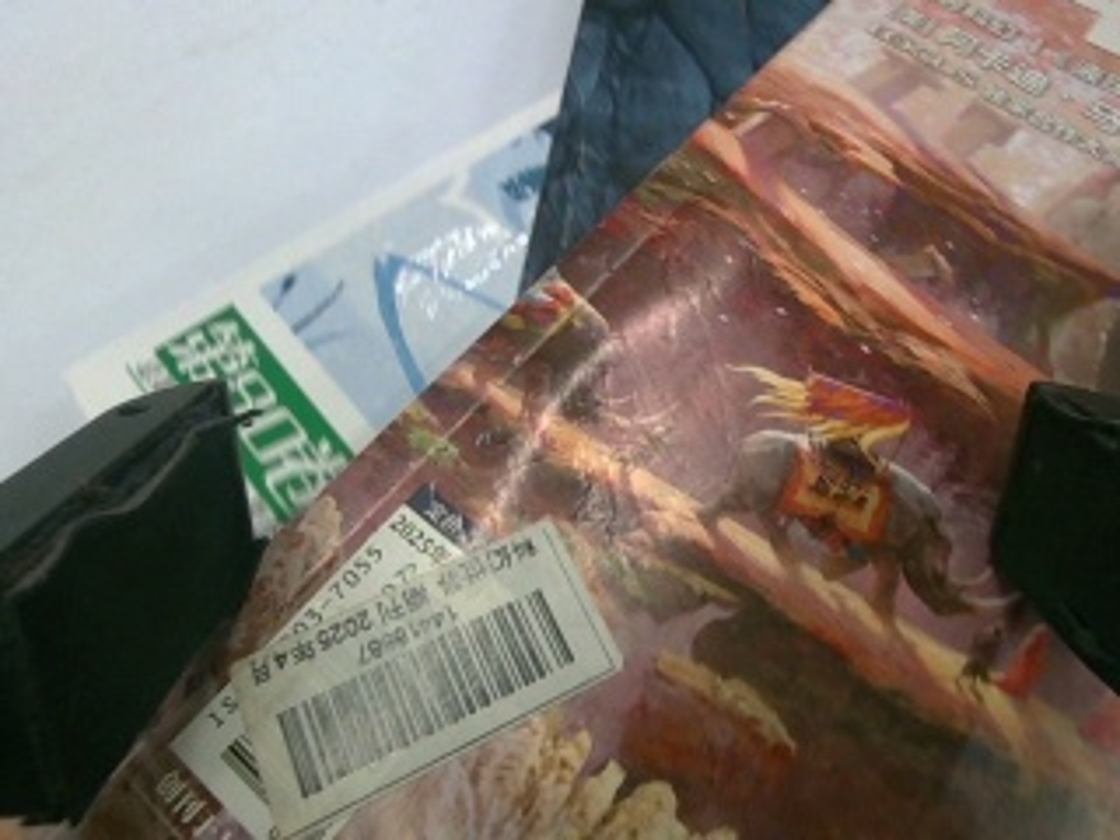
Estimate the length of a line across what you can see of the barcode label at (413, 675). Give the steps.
Real size ≈ 3.9 cm
Opposite edges: (254, 755), (582, 591)
Size in pixels = √((582 − 254)² + (755 − 591)²) = 367 px
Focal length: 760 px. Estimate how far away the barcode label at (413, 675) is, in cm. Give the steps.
Distance = focal length × real size ÷ size in pixels = 760 × 3.9 ÷ 367 = 8.1 cm
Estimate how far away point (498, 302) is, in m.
0.127
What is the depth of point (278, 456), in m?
0.112
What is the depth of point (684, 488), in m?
0.091
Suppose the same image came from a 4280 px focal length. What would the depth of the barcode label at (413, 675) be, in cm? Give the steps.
Distance = focal length × real size ÷ size in pixels = 4280 × 3.9 ÷ 367 = 45.5 cm
